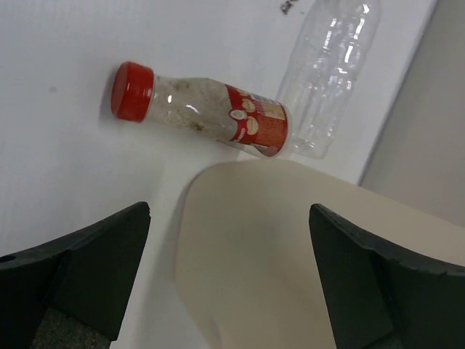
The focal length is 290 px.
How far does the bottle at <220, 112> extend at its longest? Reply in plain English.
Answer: The object referred to as the bottle at <220, 112> is roughly 14.7 cm long.
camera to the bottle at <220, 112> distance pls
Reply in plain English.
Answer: From the lens, the bottle at <220, 112> is about 22.2 cm away.
